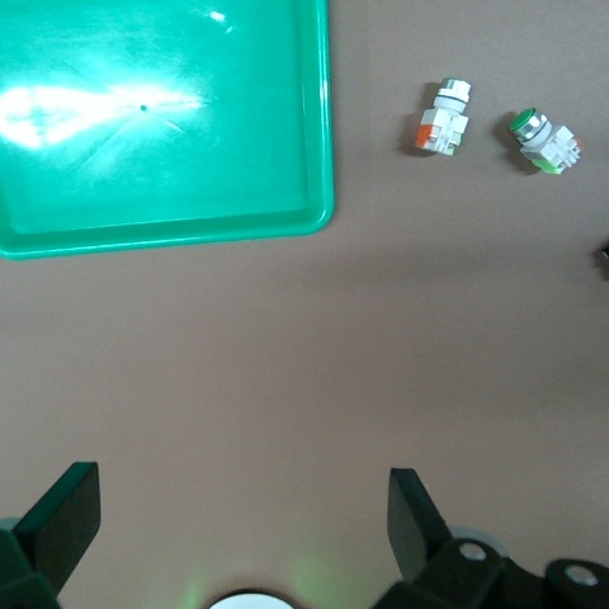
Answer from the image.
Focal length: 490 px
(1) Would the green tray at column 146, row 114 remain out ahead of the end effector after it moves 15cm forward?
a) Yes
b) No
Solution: a
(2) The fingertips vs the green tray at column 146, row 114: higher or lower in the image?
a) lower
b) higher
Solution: a
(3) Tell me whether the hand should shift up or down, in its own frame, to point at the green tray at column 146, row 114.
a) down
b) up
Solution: b
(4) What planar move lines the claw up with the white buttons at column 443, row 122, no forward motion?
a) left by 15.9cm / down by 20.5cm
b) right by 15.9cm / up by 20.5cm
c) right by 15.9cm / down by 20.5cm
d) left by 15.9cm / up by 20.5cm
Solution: b
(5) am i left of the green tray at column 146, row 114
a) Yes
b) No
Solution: b
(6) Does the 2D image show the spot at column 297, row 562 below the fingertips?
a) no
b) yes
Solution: b
